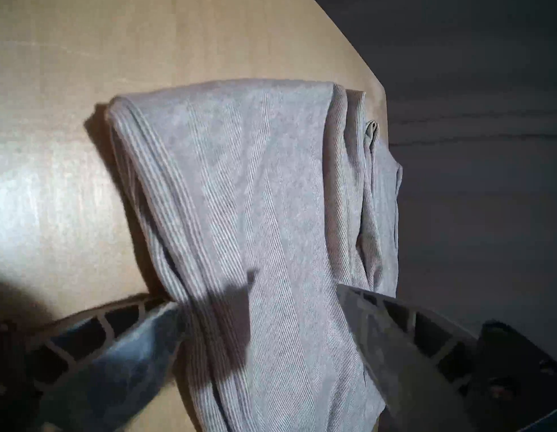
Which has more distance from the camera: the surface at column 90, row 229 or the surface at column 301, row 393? the surface at column 301, row 393
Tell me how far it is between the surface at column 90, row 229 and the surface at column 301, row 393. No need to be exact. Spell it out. one hundred eighty-one millimetres
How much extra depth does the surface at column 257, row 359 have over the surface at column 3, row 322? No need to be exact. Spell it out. ninety-one millimetres
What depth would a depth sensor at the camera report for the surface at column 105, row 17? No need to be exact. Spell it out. seventy-seven millimetres
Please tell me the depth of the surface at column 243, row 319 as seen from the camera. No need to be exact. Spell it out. one hundred thirty millimetres
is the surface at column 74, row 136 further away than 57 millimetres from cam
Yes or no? yes
